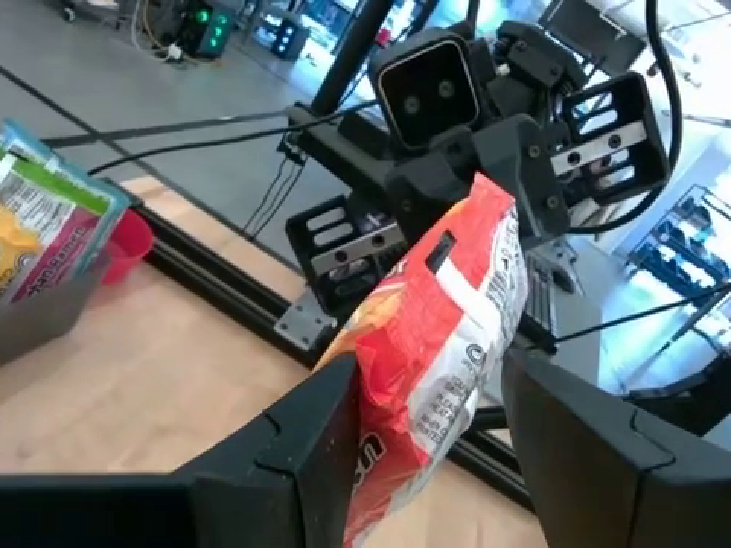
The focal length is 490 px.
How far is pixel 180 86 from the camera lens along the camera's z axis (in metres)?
3.687

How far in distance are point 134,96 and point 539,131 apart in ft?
11.255

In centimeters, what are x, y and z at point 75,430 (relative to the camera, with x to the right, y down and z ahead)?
(-22.8, 12.3, 39.2)

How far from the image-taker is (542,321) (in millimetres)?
876

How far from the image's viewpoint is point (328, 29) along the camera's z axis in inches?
198.15

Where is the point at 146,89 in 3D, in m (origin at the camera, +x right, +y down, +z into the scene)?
(-1.451, -1.230, 3.329)

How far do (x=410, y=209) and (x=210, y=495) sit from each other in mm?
195

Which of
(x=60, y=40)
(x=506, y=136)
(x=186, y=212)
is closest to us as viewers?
(x=506, y=136)

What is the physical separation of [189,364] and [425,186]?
38.1 cm

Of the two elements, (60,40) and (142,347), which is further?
(60,40)

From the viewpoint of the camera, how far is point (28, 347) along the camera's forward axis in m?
0.418

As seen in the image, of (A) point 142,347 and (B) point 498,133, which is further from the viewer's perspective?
(A) point 142,347

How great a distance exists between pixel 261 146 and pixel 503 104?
11.396 feet

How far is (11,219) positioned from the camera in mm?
356

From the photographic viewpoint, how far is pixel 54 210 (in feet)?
1.308

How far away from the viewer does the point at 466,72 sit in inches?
9.44

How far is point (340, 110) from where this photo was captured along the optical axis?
998 millimetres

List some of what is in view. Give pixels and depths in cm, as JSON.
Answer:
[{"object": "packet", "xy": [424, 366], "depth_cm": 10.6}]
